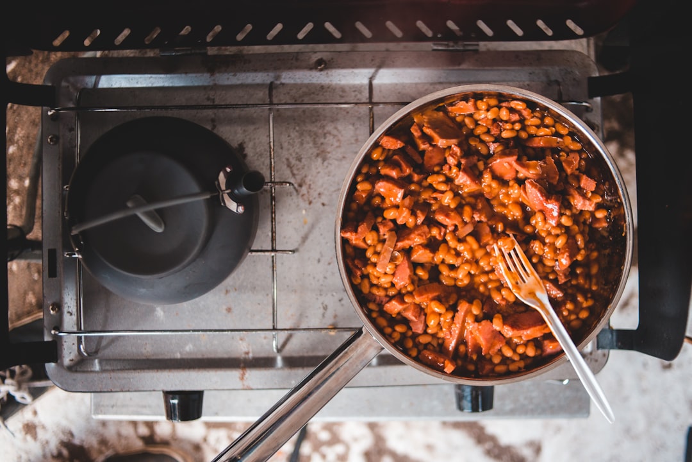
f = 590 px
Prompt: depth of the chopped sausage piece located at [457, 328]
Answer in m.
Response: Estimated at 0.505 m.

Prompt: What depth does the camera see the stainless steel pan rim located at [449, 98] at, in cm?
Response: About 48.9 cm.

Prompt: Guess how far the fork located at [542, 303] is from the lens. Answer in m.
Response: The camera is 0.481 m from the fork located at [542, 303].

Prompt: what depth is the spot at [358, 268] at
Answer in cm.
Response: Estimated at 50.0 cm.

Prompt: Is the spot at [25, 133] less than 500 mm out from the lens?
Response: no

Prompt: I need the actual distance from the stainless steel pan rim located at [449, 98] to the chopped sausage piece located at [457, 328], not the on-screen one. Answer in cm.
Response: Somewhere around 19.4 cm.

